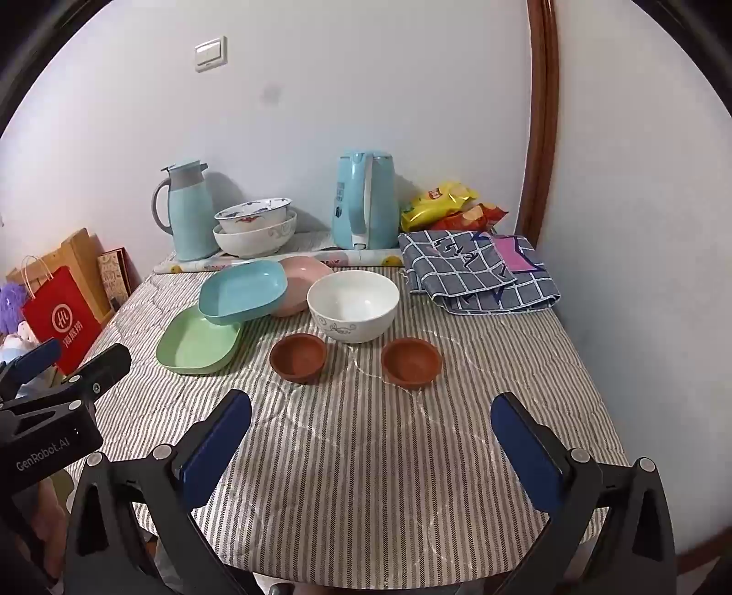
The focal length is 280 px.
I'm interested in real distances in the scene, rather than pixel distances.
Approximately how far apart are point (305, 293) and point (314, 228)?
0.29m

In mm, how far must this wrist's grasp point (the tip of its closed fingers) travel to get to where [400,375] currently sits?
213

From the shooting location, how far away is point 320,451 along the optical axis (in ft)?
0.87

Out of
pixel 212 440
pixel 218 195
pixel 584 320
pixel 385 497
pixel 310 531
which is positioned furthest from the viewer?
pixel 218 195

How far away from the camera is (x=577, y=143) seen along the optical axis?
413 mm

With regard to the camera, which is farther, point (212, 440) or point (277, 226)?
point (277, 226)

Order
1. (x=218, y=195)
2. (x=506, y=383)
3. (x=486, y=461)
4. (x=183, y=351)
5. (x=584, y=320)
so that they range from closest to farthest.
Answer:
(x=486, y=461), (x=506, y=383), (x=183, y=351), (x=584, y=320), (x=218, y=195)

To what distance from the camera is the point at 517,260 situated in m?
0.47

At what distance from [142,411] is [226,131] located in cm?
63.9

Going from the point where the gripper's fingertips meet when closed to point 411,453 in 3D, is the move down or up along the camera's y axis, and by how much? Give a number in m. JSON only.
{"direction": "down", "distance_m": 0.110}

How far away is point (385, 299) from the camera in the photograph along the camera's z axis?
0.40 m

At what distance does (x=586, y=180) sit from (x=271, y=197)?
0.74 m

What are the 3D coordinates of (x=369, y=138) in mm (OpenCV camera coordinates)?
(-5, -404, 568)

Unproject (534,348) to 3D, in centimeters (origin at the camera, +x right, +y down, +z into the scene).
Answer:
(24.6, 5.6, 37.3)

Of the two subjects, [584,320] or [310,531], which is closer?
[310,531]

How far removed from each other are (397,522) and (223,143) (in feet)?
2.65

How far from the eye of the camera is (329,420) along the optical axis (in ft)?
0.96

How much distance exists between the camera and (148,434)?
9.89 inches

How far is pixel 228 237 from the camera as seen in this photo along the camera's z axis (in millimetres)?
499

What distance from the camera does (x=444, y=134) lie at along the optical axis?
0.56 m

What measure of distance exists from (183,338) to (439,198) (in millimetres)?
571

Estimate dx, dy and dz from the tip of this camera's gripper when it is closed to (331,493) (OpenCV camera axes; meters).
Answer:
(-0.040, 0.139, 0.102)

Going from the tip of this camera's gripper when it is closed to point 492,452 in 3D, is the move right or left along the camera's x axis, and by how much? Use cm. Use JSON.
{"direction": "right", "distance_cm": 12.9}

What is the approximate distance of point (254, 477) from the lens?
0.772 feet

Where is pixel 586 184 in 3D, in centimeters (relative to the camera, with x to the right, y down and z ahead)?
(45.4, -27.1, 42.2)

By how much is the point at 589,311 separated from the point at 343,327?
508mm

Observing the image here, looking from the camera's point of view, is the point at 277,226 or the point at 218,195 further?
the point at 218,195
